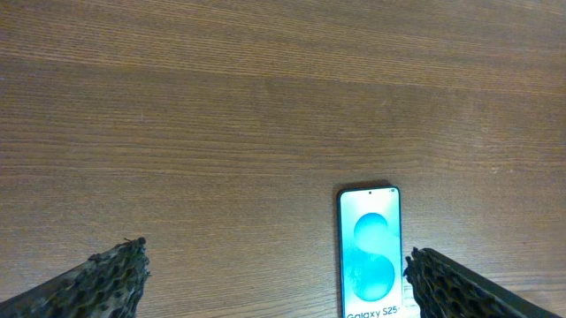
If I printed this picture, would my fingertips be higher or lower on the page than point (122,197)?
lower
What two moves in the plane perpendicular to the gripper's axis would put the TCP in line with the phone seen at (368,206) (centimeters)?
9.5 to the right; 11.6 down
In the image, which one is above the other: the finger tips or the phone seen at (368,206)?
the phone seen at (368,206)
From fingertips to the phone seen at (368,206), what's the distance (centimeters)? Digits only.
24.6
